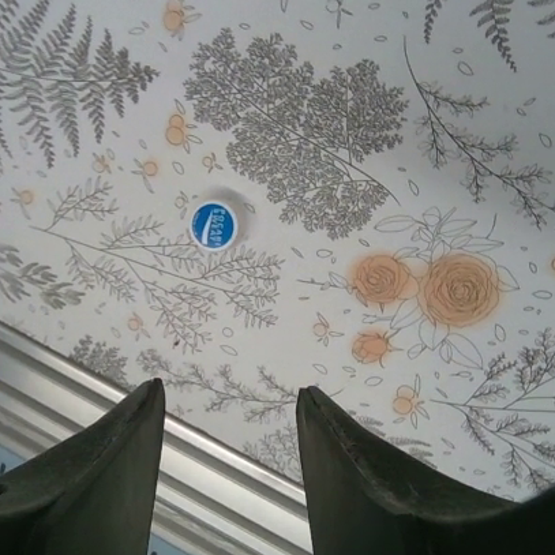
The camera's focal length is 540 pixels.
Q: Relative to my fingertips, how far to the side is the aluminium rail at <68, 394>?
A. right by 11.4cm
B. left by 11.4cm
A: B.
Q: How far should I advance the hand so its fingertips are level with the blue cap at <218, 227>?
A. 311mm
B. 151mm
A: B.
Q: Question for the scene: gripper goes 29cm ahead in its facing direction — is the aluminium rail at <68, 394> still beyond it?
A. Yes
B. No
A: B.
